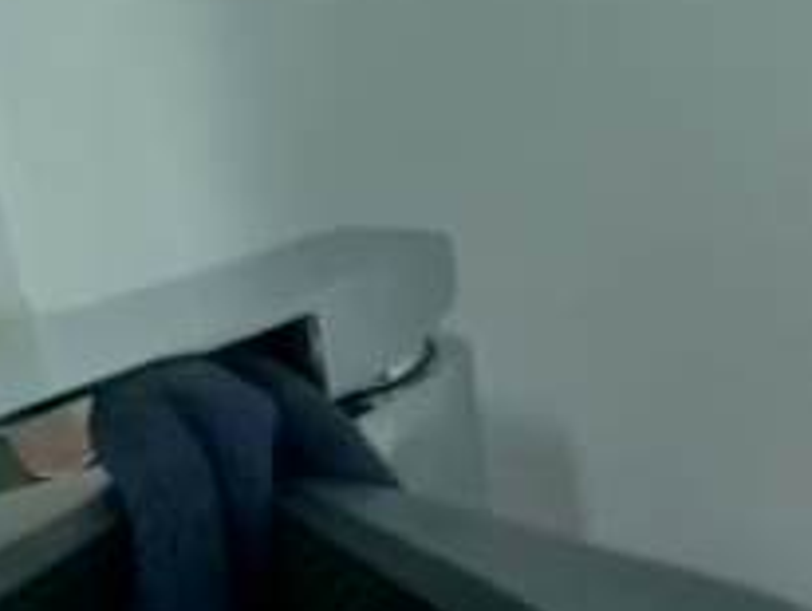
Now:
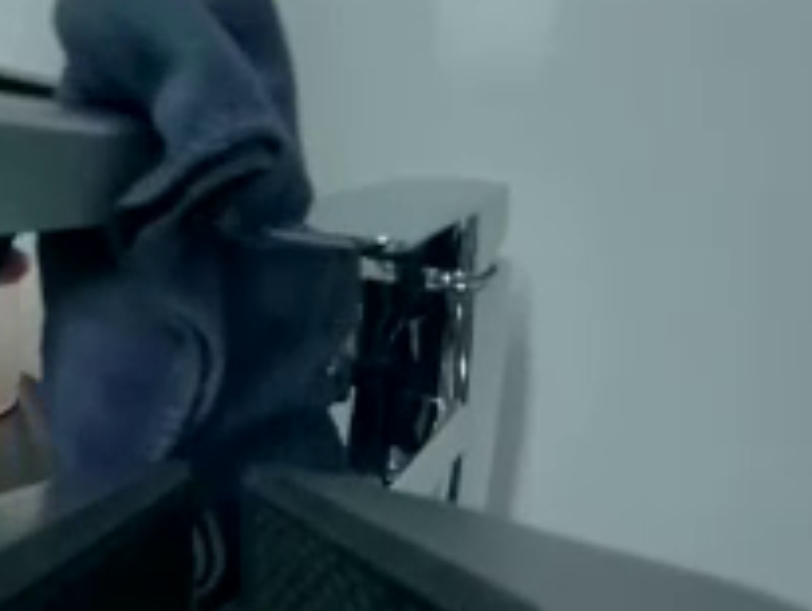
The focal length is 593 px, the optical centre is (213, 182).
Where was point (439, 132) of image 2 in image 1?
[417, 147]
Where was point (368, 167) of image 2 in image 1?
[349, 201]
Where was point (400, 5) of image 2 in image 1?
out of view
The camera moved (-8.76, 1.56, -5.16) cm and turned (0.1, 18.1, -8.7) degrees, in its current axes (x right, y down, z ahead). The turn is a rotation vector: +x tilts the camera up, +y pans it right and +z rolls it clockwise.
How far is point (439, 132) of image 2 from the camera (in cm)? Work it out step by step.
Match in image 1: (417, 147)
Lens distortion: small
With the camera's turn undone = (417, 147) rotated by (-0.1, -18.1, 8.7) degrees = (225, 166)
Shift in x = 225 - 439 = -214 px
Pixels from centre = 225 - 213 = 12 px
Depth = (focal length * move right - pixels from centre * move ahead) / shift = (593 * (-8.76) - 12 * (-5.16)) / (-214) = (-5194.68 - (-61.92)) / (-214) = -5132.76 / (-214) = 24.0 cm
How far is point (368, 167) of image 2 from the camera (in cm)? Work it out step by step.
Match in image 1: (349, 201)
Lens distortion: small
With the camera's turn undone = (349, 201) rotated by (-0.1, -18.1, 8.7) degrees = (156, 207)
Shift in x = 156 - 368 = -212 px
Pixels from centre = 156 - 213 = -57 px
Depth = (focal length * move right - pixels from centre * move ahead) / shift = (593 * (-8.76) - (-57) * (-5.16)) / (-212) = (-5194.68 - 294.12) / (-212) = -5488.8 / (-212) = 25.9 cm
